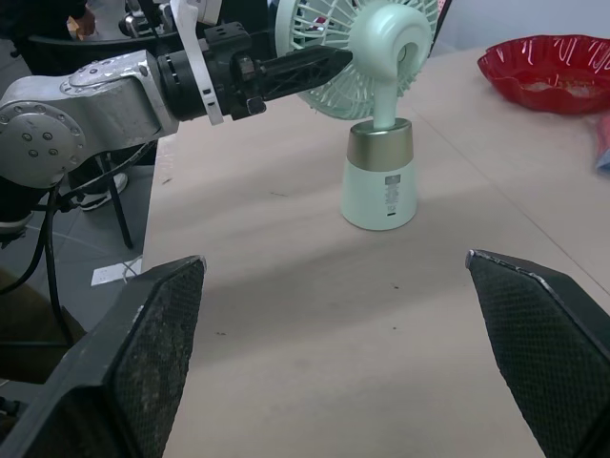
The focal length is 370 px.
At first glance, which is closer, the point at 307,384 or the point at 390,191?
the point at 307,384

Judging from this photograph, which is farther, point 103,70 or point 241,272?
point 241,272

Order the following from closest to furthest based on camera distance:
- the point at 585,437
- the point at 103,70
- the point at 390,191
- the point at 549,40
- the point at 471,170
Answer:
the point at 585,437, the point at 103,70, the point at 390,191, the point at 471,170, the point at 549,40

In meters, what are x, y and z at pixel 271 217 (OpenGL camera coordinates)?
(-0.038, 0.012, -0.403)

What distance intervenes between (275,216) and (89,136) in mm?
195

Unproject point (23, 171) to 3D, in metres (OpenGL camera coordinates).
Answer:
(-0.189, 0.038, -0.248)

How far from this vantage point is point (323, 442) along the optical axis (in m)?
0.236

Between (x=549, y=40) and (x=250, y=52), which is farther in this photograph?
(x=549, y=40)

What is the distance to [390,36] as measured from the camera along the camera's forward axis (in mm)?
254

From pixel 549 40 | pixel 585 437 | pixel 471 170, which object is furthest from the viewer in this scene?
pixel 549 40

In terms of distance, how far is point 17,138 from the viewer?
0.235 meters

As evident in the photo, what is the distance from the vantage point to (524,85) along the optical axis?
56.8 centimetres

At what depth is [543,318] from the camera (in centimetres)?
7.0

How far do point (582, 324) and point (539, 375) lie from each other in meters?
0.015

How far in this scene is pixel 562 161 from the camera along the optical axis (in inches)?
16.52

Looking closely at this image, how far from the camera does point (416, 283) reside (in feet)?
1.041

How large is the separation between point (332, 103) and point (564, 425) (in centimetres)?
27.9

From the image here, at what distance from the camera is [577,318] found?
6.3cm

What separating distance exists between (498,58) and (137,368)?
2.216 feet

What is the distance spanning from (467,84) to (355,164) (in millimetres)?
364

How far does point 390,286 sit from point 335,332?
64 mm

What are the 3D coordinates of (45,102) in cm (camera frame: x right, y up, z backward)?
(-16.3, 7.8, -23.2)

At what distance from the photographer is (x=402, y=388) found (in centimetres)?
25.4
